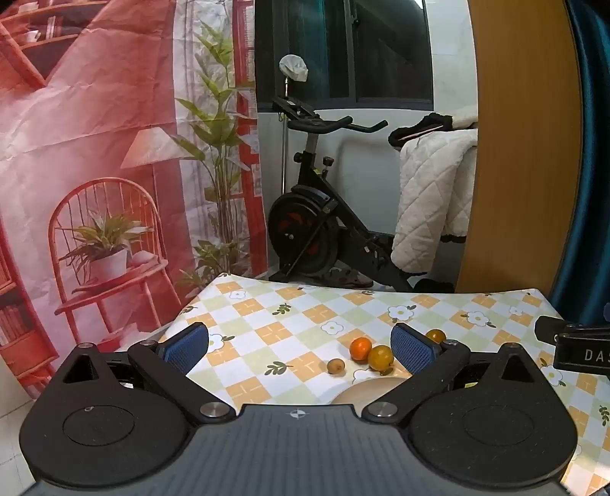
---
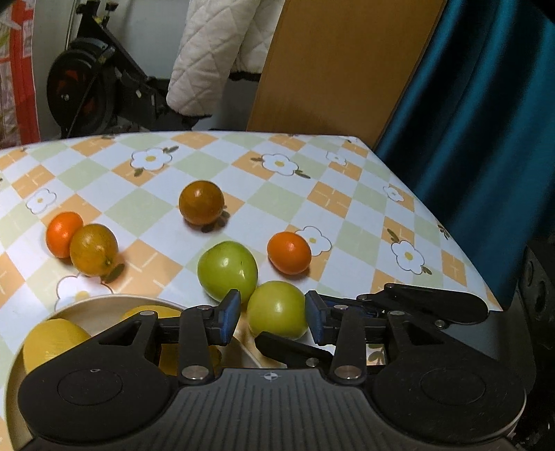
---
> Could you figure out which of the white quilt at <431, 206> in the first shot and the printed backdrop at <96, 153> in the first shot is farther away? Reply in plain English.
The white quilt is farther.
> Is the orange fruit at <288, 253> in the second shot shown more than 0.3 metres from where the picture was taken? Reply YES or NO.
NO
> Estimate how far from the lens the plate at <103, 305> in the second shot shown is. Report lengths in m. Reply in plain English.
It's 0.149 metres away.
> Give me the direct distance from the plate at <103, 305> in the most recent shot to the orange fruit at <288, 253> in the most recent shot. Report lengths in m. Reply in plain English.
0.155 metres or so.
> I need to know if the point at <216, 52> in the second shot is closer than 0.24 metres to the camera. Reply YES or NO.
NO
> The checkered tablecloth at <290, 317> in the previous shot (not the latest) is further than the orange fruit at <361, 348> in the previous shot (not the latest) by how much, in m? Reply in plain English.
About 0.135 metres further away.
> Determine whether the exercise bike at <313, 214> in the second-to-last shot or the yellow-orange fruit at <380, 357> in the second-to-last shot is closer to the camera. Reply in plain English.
the yellow-orange fruit
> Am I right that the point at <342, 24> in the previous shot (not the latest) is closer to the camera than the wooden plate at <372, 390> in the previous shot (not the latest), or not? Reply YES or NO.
NO
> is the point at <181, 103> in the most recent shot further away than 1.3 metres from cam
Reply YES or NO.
NO
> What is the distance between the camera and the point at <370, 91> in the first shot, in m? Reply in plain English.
Its depth is about 1.395 metres.
